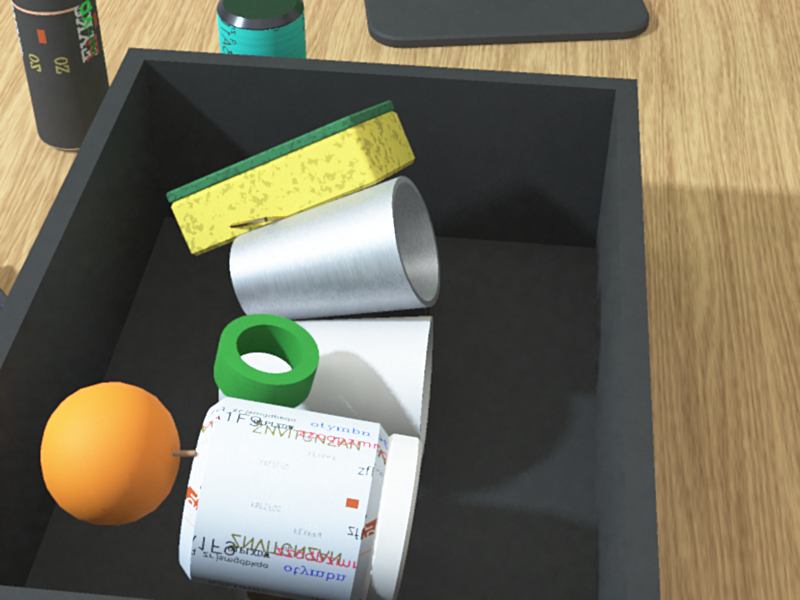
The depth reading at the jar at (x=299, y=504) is 57.0 cm.
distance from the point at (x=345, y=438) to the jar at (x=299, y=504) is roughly 3.7 cm
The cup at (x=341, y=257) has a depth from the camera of 67.2 cm.
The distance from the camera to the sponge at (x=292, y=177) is 70.5 cm.
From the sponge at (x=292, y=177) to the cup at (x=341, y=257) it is 6.0 cm.
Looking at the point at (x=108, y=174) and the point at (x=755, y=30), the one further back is the point at (x=755, y=30).
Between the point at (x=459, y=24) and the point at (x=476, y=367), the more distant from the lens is the point at (x=459, y=24).
